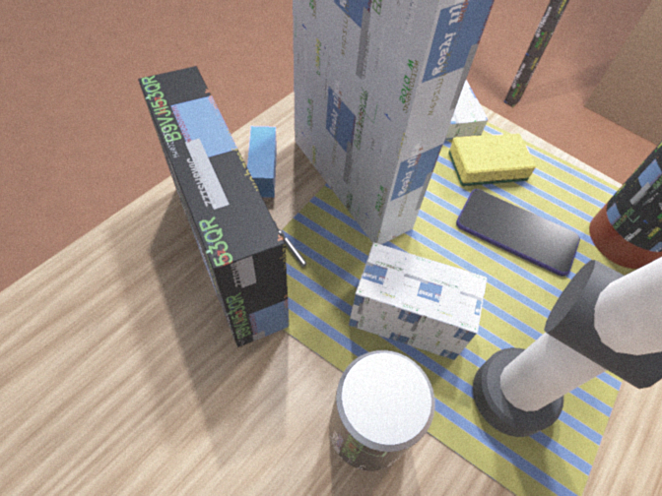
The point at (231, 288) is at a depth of 373 mm.
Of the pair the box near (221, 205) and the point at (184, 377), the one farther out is the point at (184, 377).
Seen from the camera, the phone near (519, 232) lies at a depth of 560 mm.
